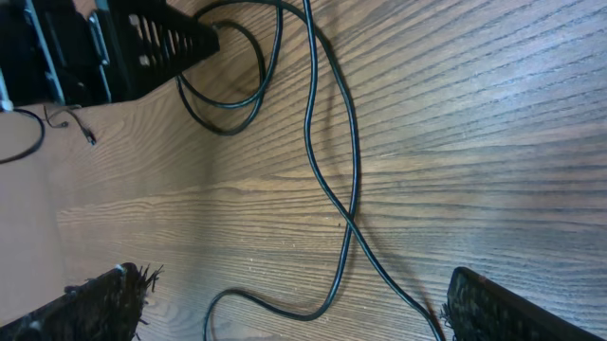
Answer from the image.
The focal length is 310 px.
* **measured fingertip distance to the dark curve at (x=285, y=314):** 23 cm.
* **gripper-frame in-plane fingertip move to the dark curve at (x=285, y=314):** 2 cm left / 18 cm down.
